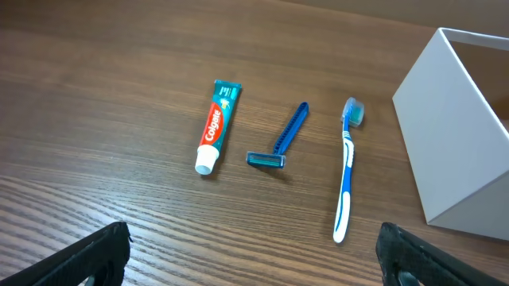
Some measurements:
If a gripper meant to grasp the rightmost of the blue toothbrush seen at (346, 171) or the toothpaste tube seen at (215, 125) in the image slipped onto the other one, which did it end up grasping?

the toothpaste tube

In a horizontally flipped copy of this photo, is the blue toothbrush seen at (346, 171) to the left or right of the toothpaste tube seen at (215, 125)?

left

